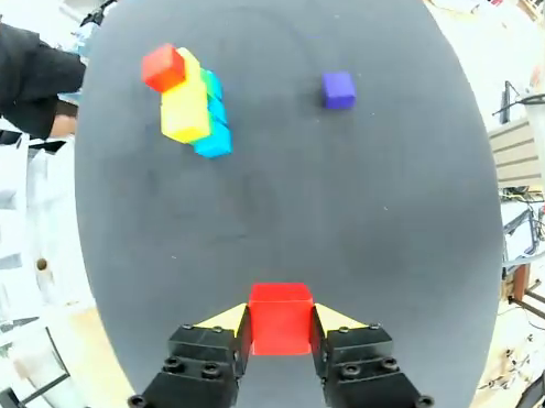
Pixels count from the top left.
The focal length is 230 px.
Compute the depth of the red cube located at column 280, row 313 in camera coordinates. 9.4 centimetres
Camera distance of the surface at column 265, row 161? 25.5 centimetres
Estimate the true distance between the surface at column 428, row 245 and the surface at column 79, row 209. 54.5 centimetres
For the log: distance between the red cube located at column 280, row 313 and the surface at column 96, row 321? 191.2 centimetres
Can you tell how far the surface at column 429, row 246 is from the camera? 21.8 centimetres
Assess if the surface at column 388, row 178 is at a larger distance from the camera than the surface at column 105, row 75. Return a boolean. False
